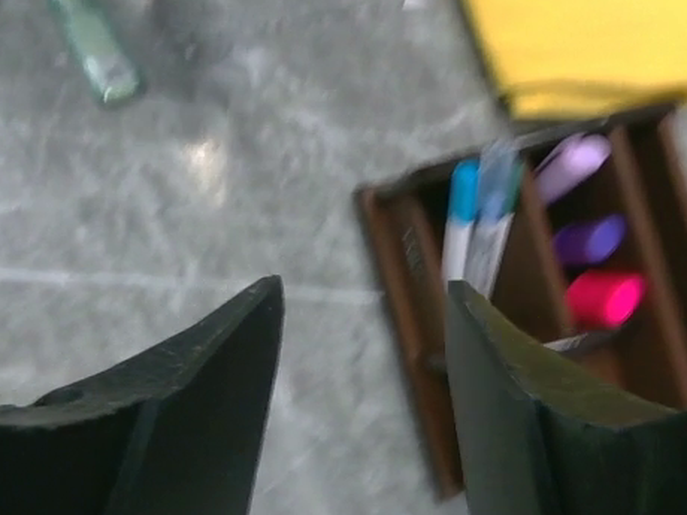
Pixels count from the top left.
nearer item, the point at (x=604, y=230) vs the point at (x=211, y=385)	point at (x=211, y=385)
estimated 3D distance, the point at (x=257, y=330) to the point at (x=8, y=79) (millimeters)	288
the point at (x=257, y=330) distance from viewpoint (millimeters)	123
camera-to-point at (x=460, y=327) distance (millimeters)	119
